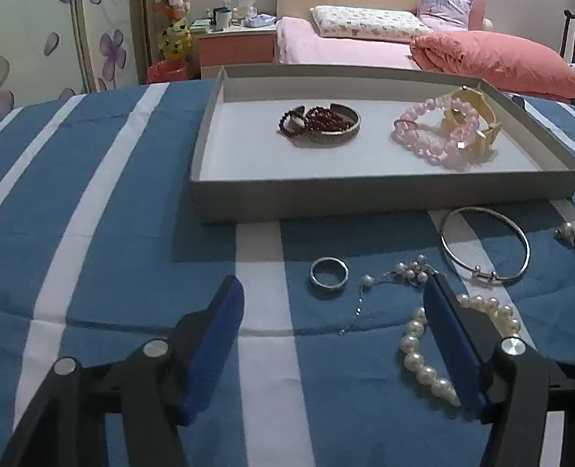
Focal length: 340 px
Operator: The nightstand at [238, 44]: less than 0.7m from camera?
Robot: No.
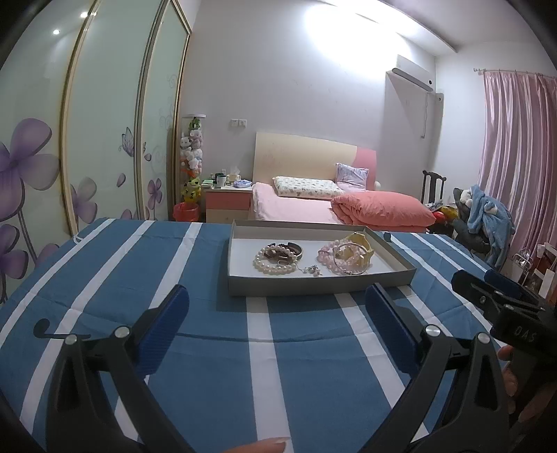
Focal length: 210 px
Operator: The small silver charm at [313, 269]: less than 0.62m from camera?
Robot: Yes.
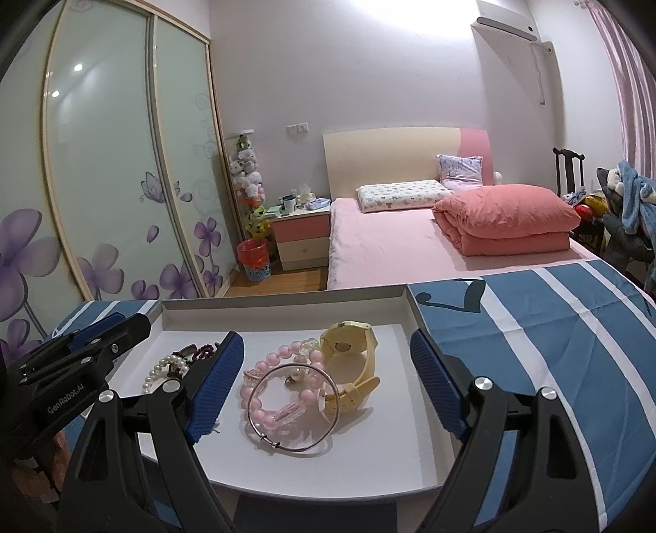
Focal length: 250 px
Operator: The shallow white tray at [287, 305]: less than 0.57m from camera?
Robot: Yes.
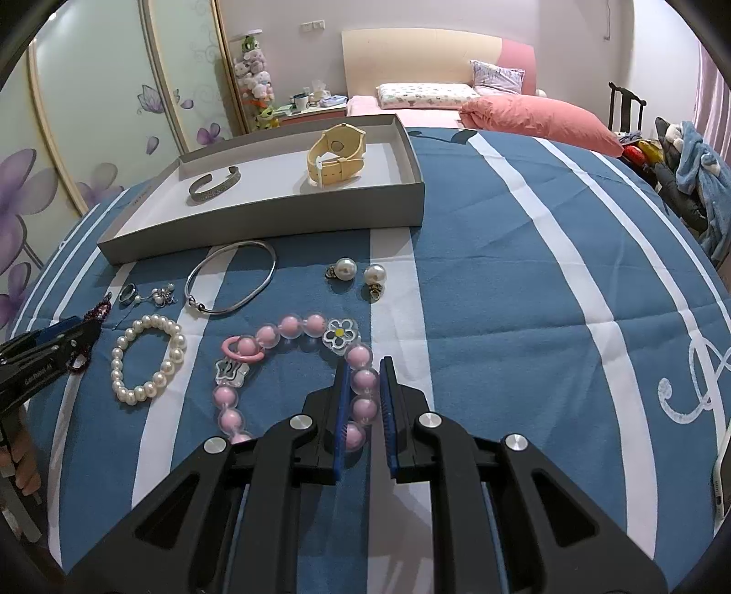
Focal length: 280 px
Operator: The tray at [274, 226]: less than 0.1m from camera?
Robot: No.
